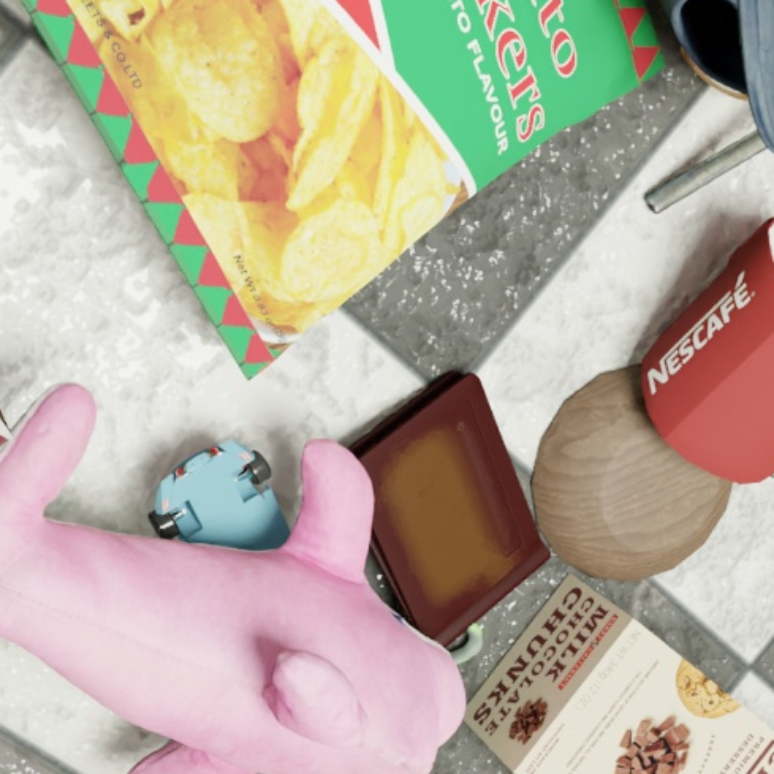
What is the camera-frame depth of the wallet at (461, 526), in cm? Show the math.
Edges: (400, 404), (485, 614)
Actual size across the view ~ 10.9 cm
Apparent size = sqrt((485 - 400)**2 + (614 - 404)**2) = 227 px
Focal length ~ 1450 px
Depth = focal length * actual size / apparent size = 1450 * 10.9 / 227 = 69.6 cm
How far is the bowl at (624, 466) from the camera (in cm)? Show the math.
Edges: (561, 404), (685, 560)
Actual size across the view ~ 10.2 cm
Apparent size = sqrt((685 - 561)**2 + (560 - 404)**2) = 199 px
Depth = focal length * actual size / apparent size = 1450 * 10.2 / 199 = 74.3 cm
